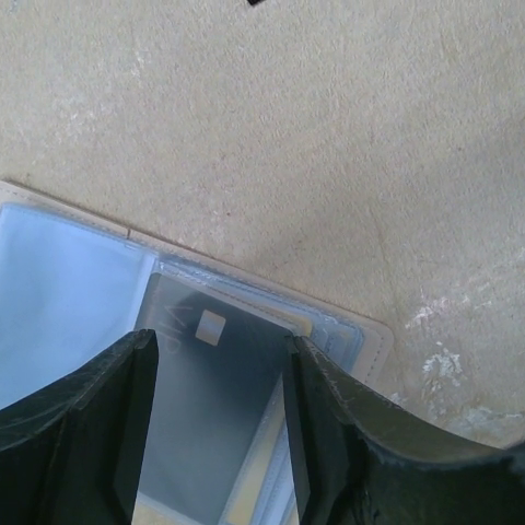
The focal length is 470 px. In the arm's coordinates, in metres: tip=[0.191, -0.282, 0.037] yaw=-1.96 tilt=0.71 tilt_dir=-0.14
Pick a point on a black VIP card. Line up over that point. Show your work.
Black VIP card: at (221, 343)
Going straight down, the gripper lands at: (232, 325)
Gap right in the picture: about -0.004 m
Gap up in the picture: about -0.007 m
Picture right, in the arm's axes = (cos(yaw), sin(yaw)) = (cos(-1.96), sin(-1.96)) = (-0.379, -0.925)
Picture up, in the arm's axes = (-sin(yaw), cos(yaw)) = (0.925, -0.379)
Move = gap right * picture right + gap up * picture up = -0.004 * (-0.379, -0.925) + (-0.007) * (0.925, -0.379) = (-0.005, 0.006) m
Target = tip + move = (0.191, -0.282) + (-0.005, 0.006) = (0.186, -0.276) m
Distance to move = sqrt((-0.005)^2 + 0.006^2) = 0.008 m
Lined up already (within 0.02 m)? 0.008 < 0.02, so yes
